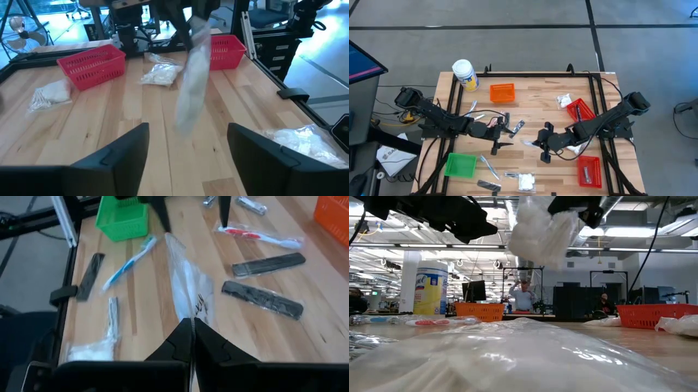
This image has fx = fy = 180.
Query: how far till the fingertips are even with the packet at x=192, y=76
A) 5 centimeters
B) 3 centimeters
Result: A) 5 centimeters
Query: In the camera on the hand, the packet at x=192, y=76 is how much up or down from the gripper center line?
A) 2 centimeters down
B) 2 centimeters up
Result: B) 2 centimeters up
